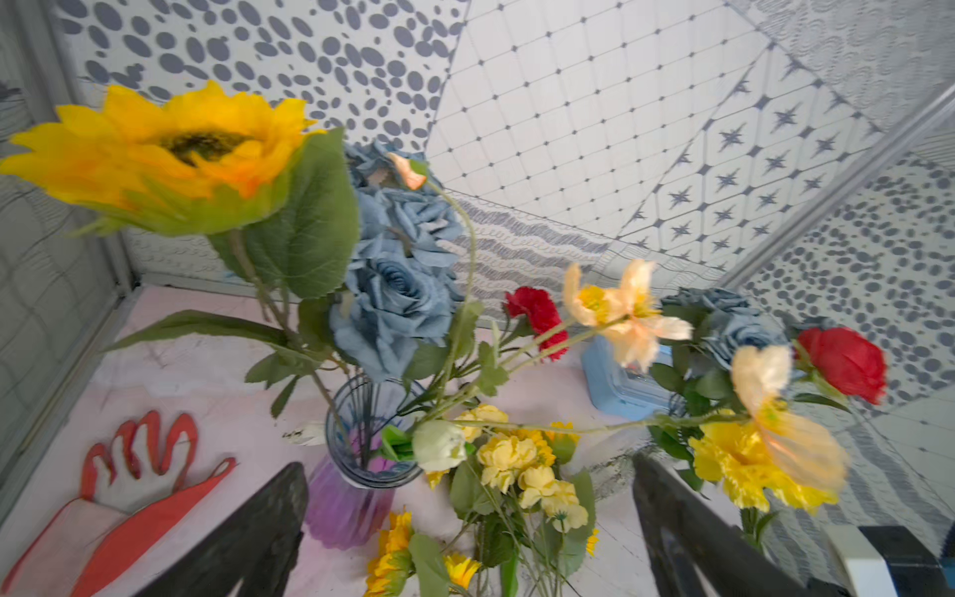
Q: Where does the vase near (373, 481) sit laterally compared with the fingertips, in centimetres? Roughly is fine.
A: Should be 8 cm left.
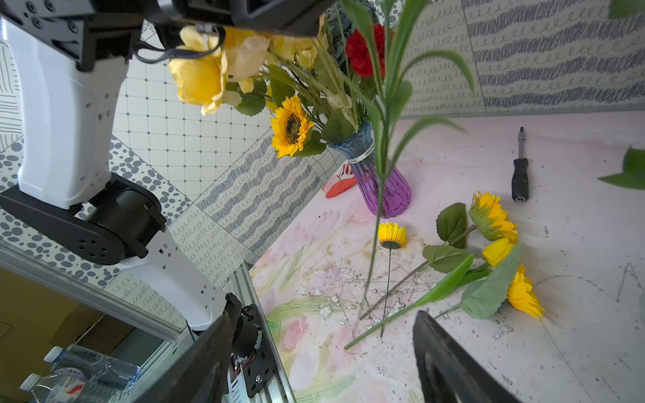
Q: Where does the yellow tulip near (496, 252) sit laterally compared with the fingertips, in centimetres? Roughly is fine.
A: Should be 25 cm right.
